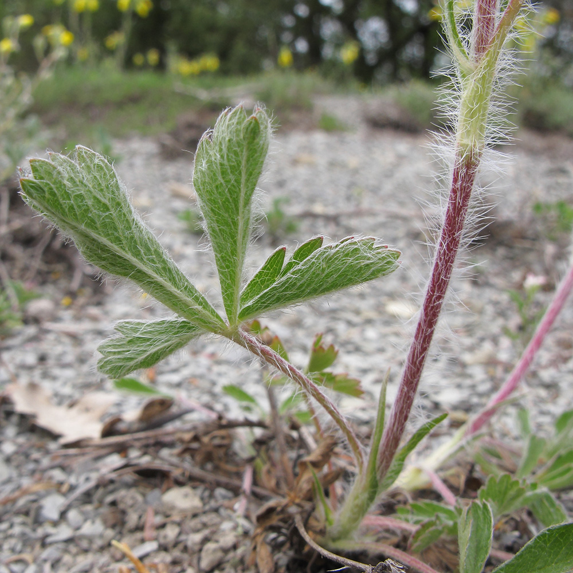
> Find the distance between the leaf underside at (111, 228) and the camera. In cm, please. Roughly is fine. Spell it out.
eleven centimetres
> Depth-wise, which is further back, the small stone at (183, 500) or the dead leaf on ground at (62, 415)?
the dead leaf on ground
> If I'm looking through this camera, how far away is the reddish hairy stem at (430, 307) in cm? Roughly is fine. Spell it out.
twelve centimetres
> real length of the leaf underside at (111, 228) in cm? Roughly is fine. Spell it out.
four centimetres
